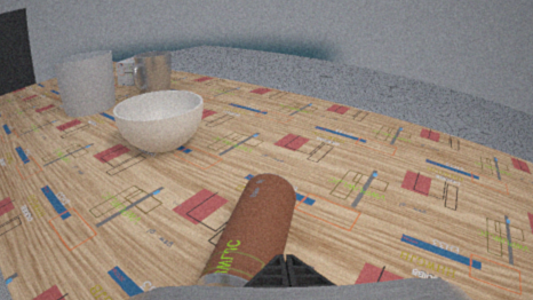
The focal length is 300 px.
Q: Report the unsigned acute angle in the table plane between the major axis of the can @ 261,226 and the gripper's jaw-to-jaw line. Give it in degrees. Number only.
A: 77
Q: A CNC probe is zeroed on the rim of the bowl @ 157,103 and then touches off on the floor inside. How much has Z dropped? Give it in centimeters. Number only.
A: 5.8
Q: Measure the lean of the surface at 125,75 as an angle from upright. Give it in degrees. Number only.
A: 0
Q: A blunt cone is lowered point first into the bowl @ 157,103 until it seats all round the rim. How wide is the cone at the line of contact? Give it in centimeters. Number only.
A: 13.2
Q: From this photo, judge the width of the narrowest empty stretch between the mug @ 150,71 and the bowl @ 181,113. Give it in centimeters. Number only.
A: 17.8
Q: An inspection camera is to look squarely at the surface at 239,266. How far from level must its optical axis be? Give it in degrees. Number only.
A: 83
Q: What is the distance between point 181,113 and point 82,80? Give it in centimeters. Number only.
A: 30.9
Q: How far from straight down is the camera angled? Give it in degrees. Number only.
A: 62
